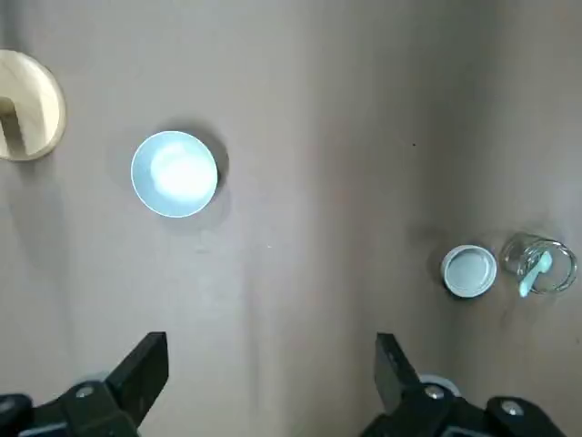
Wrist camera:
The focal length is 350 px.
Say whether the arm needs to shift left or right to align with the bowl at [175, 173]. I'd say left.
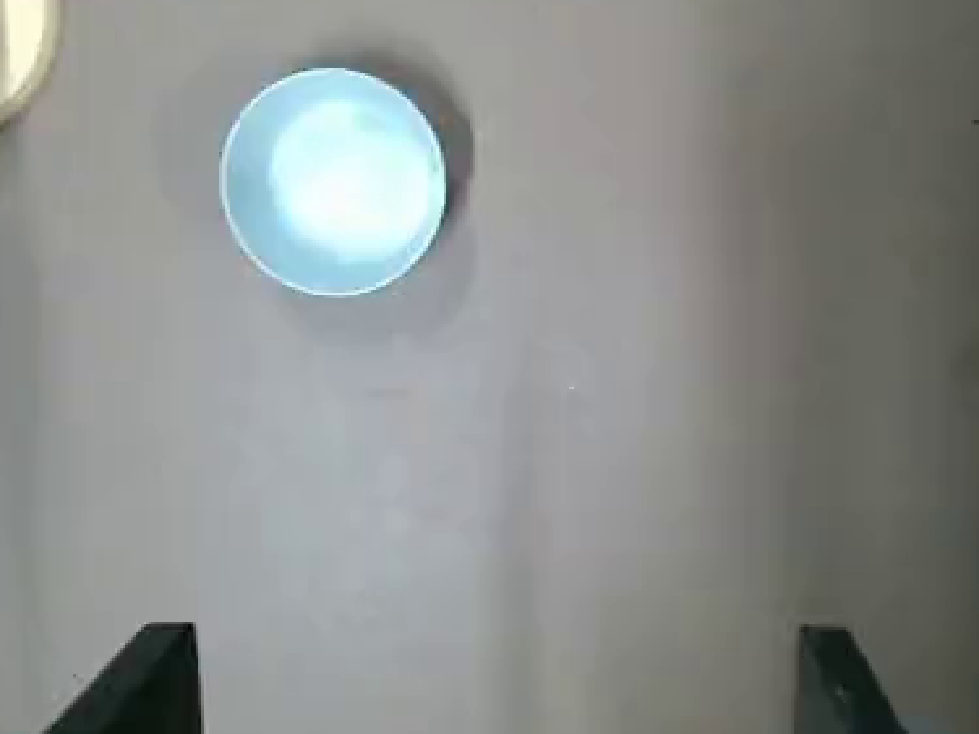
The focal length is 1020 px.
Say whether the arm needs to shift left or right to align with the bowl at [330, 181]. I'd say left.
